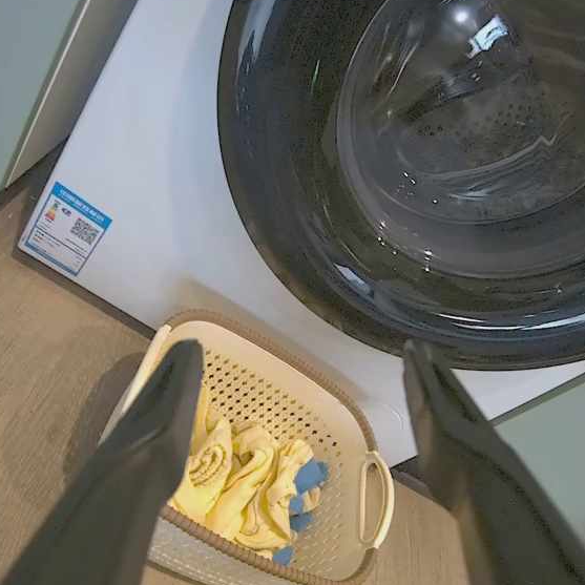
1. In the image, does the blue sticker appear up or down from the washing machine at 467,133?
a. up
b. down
b
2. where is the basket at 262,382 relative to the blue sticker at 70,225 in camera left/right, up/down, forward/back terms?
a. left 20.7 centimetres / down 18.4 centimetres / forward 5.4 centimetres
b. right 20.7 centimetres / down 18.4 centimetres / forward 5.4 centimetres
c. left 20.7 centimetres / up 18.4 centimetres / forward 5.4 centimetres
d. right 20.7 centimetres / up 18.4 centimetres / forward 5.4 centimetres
b
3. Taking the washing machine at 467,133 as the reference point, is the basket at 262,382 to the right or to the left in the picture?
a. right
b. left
b
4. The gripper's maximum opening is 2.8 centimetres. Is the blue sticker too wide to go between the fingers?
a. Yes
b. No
a
